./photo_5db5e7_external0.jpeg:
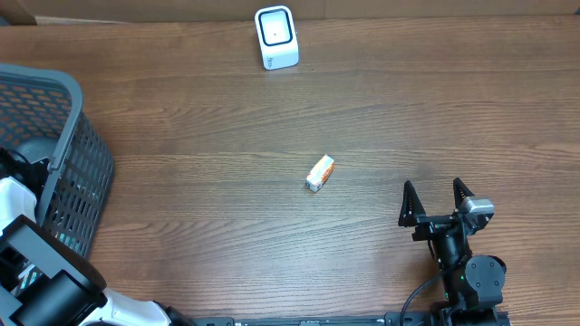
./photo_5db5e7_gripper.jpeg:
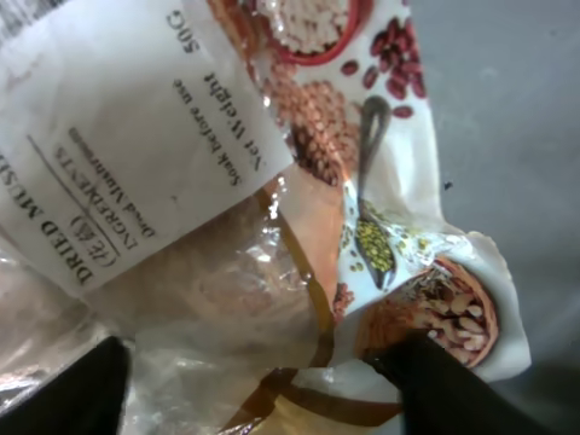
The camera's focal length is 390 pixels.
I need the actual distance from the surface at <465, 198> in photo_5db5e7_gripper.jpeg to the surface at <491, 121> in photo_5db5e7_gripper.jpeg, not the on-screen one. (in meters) 0.018 m.
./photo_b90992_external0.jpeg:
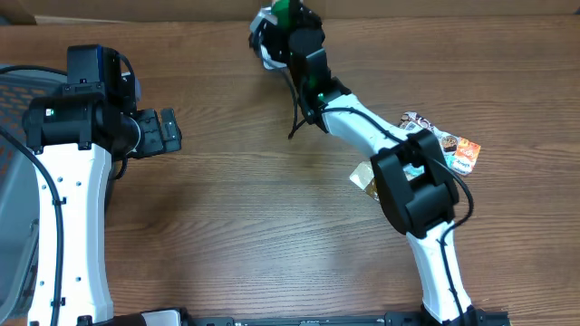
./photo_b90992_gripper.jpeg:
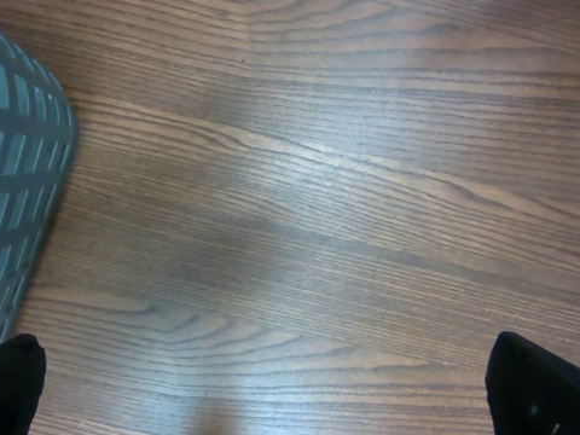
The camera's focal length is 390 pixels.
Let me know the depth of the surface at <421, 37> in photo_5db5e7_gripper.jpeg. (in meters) 0.086 m.
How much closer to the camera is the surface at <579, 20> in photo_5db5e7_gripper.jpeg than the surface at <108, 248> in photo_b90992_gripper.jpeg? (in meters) 0.235 m.
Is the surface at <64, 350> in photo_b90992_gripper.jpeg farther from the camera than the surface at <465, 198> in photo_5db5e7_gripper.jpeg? Yep.
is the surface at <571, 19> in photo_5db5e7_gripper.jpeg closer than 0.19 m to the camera Yep.
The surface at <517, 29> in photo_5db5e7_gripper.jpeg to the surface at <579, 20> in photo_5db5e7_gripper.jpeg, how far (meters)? 0.012 m.
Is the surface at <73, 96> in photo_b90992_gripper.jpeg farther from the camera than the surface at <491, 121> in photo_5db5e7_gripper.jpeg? Yep.
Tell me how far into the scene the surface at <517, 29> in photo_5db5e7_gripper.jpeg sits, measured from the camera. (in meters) 0.086 m.
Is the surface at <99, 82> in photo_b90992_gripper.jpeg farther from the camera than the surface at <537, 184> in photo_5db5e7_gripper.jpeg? Yep.
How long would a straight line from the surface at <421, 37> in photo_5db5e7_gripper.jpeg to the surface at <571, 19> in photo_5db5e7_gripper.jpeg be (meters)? 0.030 m.
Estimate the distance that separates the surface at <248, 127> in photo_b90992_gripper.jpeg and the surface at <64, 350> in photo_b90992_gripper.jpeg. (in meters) 0.253 m.
